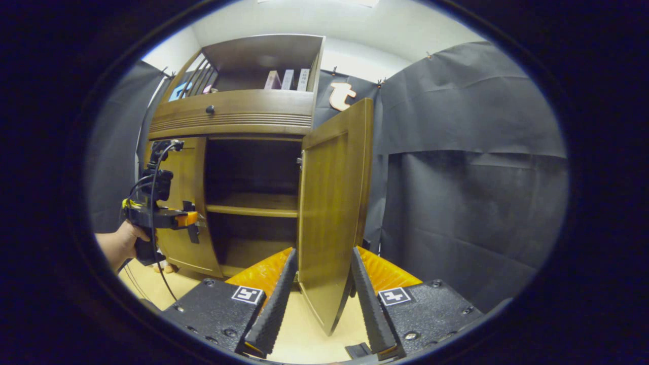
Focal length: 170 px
Checking point 429,283 against point 268,98, the farther from the camera turns out to be point 268,98.
From where the picture was taken, the shoe cabinet near 238,113 is about 36.0 cm away.
The distance from the camera to point 376,95 is 117.9 cm.
The z-distance from the camera to point 365,146 is 14.2 cm.
Out of point 257,225 and point 331,75, closest to the camera is point 257,225.
